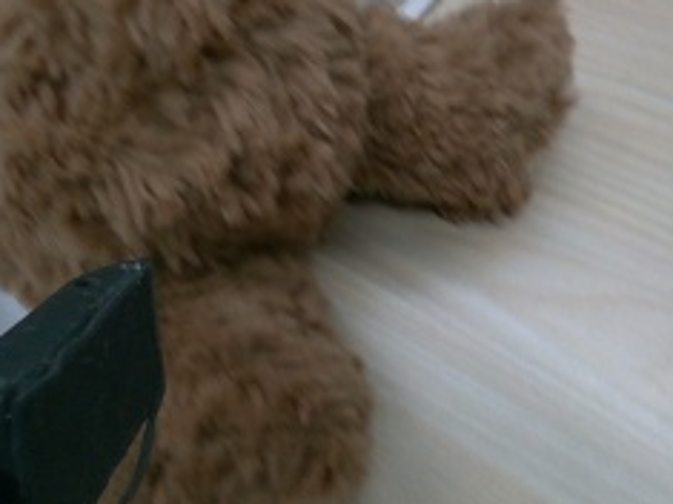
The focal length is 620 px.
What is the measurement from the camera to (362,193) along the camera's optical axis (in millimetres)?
241

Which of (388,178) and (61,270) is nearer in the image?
(61,270)

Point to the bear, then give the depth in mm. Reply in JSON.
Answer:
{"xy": [115, 118], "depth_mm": 158}

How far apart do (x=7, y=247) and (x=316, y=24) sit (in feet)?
0.337

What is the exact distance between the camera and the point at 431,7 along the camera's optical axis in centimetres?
30.6

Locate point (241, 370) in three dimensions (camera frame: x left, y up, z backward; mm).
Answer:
(21, -27, -144)

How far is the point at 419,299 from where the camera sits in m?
0.215

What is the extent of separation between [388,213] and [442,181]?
2.6 cm

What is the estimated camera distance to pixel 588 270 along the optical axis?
216 mm

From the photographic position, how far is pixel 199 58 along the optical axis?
0.160m

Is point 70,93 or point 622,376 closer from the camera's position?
point 70,93

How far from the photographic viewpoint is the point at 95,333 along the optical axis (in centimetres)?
7.6

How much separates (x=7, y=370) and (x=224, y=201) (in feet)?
0.333

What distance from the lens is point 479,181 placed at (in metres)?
0.218

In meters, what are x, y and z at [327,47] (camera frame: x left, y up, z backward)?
(0.002, 0.058, -0.176)

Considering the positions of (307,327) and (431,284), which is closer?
(307,327)

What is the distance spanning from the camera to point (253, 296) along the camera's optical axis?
162 millimetres

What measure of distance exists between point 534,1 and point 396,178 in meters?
0.080
